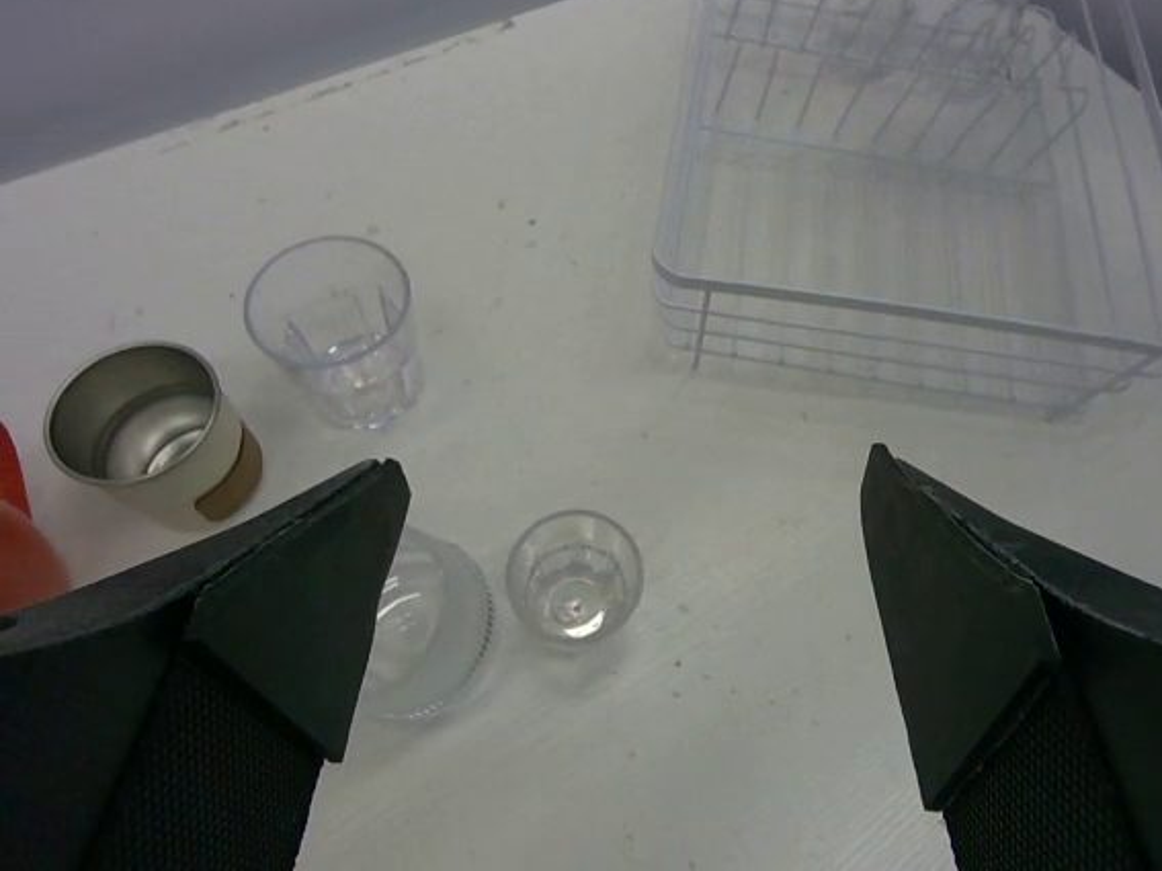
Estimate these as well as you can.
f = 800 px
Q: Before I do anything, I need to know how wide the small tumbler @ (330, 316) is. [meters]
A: 0.110 metres
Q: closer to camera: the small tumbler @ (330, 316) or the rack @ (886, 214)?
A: the small tumbler
